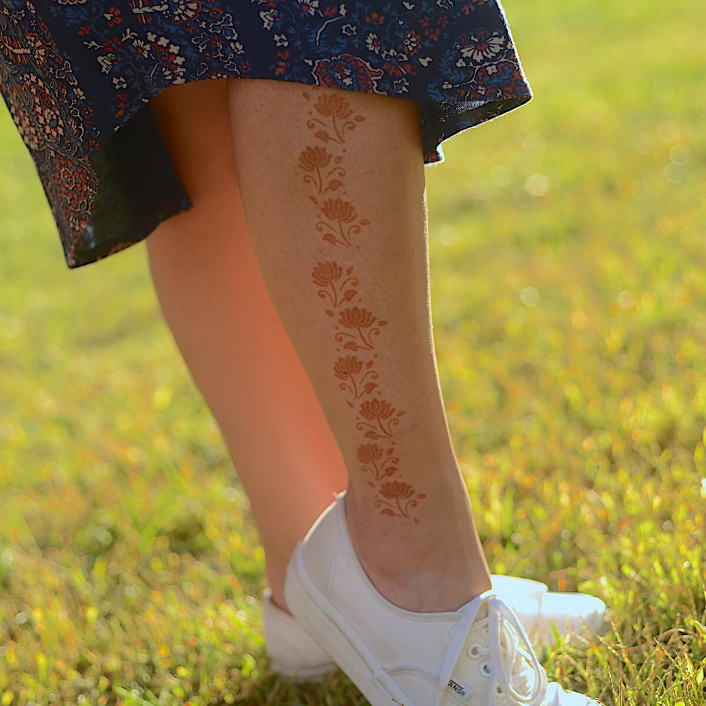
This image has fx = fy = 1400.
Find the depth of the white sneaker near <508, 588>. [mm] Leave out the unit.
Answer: 960
